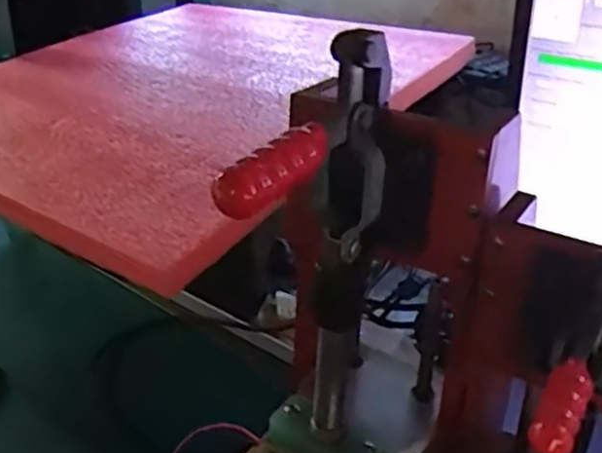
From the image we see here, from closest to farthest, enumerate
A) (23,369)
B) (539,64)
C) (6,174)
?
1. (6,174)
2. (539,64)
3. (23,369)

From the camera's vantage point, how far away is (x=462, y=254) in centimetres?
33.4

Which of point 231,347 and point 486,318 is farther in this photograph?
point 231,347

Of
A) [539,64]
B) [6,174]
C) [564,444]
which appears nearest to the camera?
[564,444]

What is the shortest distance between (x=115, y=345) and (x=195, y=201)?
20.6 cm

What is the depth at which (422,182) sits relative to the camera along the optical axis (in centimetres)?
32.2

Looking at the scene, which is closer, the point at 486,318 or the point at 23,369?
the point at 486,318

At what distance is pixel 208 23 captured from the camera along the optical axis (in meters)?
0.837

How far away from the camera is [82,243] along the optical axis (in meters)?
0.460

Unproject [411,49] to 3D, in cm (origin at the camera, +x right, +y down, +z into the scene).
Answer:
(12.0, -19.2, 73.1)

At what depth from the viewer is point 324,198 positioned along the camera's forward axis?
1.061 feet

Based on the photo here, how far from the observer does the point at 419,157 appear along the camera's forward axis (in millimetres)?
314

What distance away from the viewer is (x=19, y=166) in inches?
21.18

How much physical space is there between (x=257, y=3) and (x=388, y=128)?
2.567ft

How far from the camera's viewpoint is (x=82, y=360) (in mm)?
620

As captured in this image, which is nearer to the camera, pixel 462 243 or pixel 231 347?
pixel 462 243

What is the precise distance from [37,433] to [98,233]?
0.716 ft

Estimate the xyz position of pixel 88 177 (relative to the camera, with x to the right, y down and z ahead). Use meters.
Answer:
(-0.165, -0.038, 0.514)

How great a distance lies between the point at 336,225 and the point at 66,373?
40.4cm

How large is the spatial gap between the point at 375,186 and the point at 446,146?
0.124 feet

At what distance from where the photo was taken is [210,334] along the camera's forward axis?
1.990 ft

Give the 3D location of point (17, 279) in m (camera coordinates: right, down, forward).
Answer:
(-0.321, 0.060, 0.747)

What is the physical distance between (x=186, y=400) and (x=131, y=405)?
47 mm
